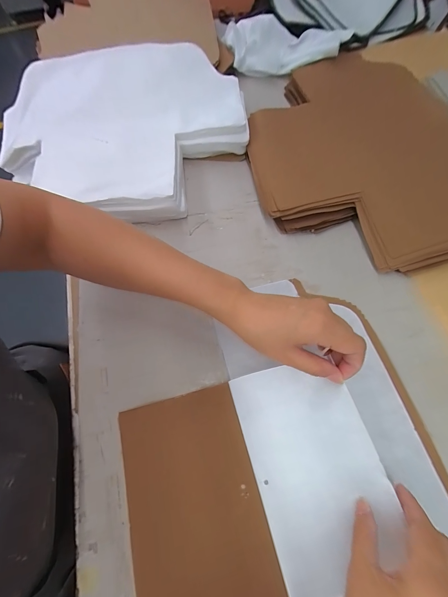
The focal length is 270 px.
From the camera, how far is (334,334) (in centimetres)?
22.3

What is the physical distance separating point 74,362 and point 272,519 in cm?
27.4

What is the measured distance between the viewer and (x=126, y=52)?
44.5 cm

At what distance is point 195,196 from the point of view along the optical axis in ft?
1.39

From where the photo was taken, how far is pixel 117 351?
13.25 inches

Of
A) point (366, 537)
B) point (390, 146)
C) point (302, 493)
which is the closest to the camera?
point (366, 537)

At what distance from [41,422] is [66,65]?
582mm

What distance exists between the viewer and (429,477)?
0.27m

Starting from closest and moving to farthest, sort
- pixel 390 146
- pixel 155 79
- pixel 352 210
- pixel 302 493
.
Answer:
pixel 302 493
pixel 352 210
pixel 155 79
pixel 390 146

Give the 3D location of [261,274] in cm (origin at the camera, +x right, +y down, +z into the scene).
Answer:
(5.2, -3.4, 37.4)

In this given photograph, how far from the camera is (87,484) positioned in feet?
0.91

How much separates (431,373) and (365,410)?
93 mm

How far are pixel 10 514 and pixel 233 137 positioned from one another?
1.624 feet

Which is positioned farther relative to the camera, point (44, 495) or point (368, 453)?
point (368, 453)

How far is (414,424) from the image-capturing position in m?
0.30

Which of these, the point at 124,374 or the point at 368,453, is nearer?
the point at 368,453

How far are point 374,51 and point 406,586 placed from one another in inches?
31.65

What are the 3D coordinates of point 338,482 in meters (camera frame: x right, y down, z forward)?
(0.109, 0.175, 0.257)

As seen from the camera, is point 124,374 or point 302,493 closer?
point 302,493

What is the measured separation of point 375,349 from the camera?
0.33 m

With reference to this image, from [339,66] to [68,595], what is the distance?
2.834ft

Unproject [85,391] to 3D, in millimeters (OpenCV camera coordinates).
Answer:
(-159, 107, 312)

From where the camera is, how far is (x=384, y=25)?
1.818 ft
